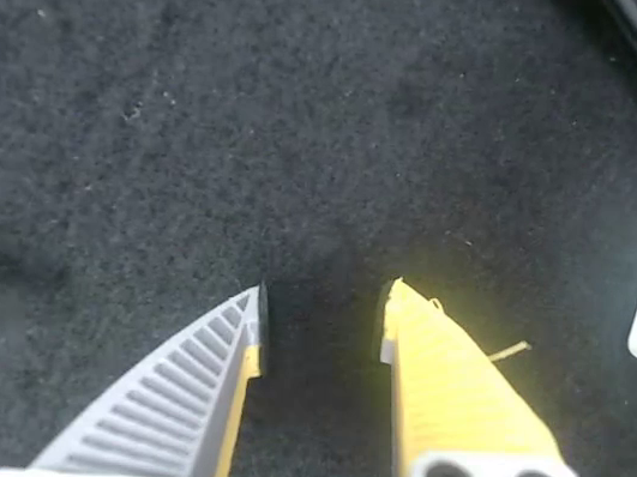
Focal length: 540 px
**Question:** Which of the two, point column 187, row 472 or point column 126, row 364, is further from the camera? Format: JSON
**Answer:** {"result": "point column 126, row 364"}

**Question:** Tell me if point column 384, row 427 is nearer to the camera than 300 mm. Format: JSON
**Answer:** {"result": true}

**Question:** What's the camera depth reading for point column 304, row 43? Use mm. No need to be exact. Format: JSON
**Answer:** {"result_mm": 101}

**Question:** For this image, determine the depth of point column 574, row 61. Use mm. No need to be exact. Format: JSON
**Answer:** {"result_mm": 107}

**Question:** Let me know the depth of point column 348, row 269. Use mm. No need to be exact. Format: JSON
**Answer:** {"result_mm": 112}

